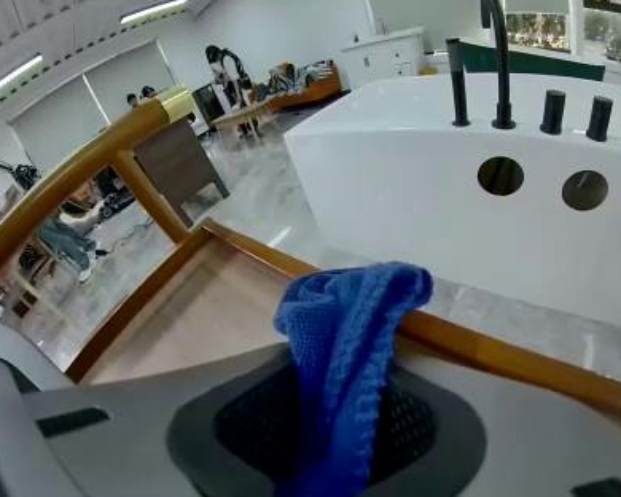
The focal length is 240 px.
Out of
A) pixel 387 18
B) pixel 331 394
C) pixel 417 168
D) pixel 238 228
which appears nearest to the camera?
pixel 331 394

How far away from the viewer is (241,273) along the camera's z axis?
0.191m

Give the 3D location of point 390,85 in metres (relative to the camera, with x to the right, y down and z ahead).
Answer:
(0.355, -0.737, 0.915)

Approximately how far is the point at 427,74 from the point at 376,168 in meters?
2.833

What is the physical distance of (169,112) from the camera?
0.193 m

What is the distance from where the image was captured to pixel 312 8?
2.542 m

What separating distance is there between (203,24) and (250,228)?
5.191 m

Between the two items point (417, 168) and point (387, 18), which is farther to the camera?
point (387, 18)

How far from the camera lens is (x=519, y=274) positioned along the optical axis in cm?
57.8

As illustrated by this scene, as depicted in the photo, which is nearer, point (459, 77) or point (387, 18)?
point (459, 77)

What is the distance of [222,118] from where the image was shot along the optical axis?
2967mm

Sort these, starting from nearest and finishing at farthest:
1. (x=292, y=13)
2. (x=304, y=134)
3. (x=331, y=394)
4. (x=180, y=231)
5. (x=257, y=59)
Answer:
1. (x=331, y=394)
2. (x=180, y=231)
3. (x=304, y=134)
4. (x=292, y=13)
5. (x=257, y=59)

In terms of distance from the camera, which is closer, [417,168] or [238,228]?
[417,168]

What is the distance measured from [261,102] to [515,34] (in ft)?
10.969

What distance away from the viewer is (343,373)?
74mm

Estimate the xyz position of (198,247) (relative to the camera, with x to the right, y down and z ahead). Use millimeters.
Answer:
(-115, 0, 239)

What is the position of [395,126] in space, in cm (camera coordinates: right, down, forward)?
(21.4, -30.8, 54.4)

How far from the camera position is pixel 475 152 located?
1.458ft

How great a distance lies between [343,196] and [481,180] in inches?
18.12

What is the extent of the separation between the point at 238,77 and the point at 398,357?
5.184 meters

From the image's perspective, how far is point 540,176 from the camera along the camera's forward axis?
376 millimetres

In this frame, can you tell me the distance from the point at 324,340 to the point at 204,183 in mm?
1972

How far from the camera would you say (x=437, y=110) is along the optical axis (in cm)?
54.8
